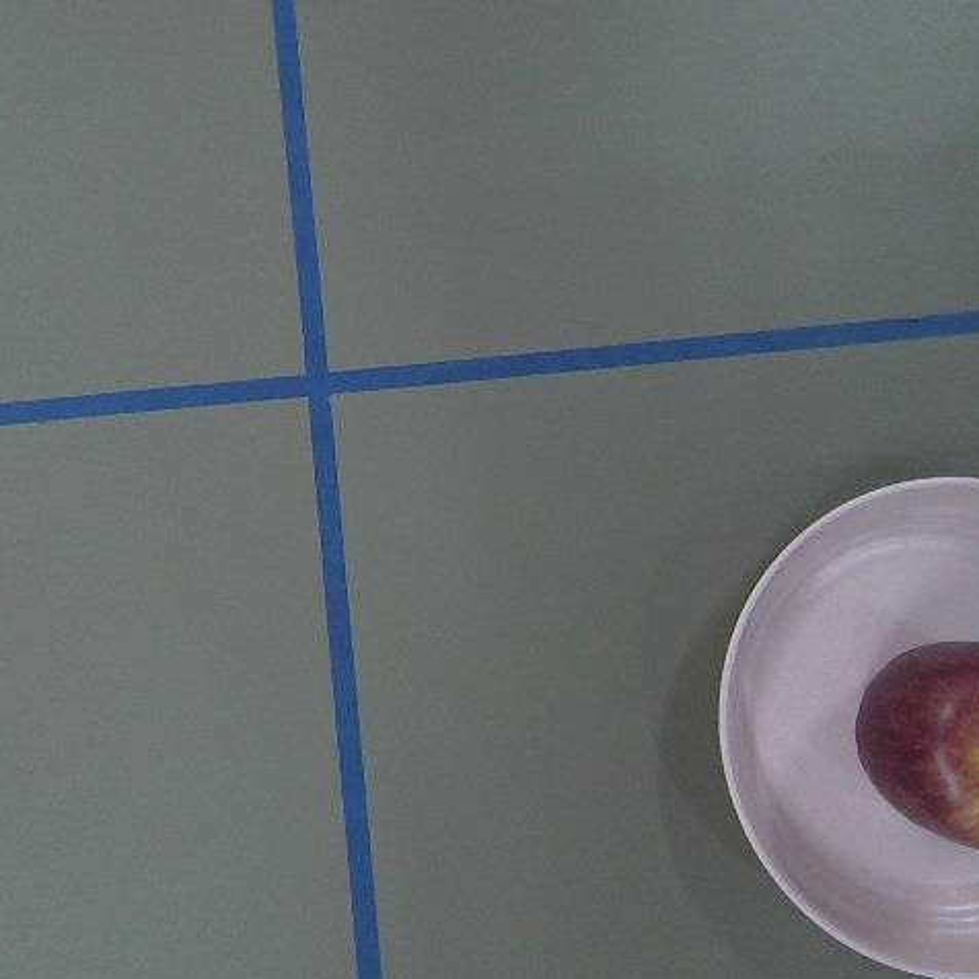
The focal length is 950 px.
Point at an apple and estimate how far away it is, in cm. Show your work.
Pixel: (961, 724)
Edge pixels: (962, 642), (962, 844)
Size in pixels = 844 − 642 = 202 px
True size ≈ 7.5 cm
Distance = focal length × true size / size in pixels = 950 × 7.5 / 202 = 35.3 cm
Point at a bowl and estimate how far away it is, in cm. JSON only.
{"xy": [938, 556], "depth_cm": 41.7}
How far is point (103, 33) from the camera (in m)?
0.447
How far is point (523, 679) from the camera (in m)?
0.419
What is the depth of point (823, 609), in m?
0.416
